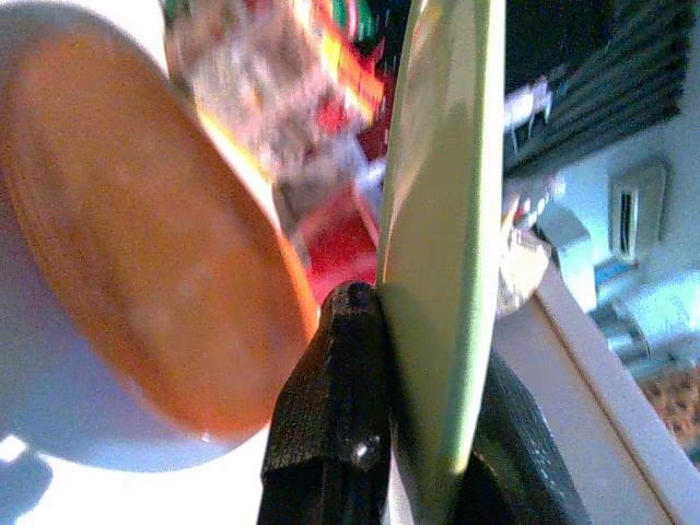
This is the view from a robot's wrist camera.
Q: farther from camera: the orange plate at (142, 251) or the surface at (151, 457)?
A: the orange plate at (142, 251)
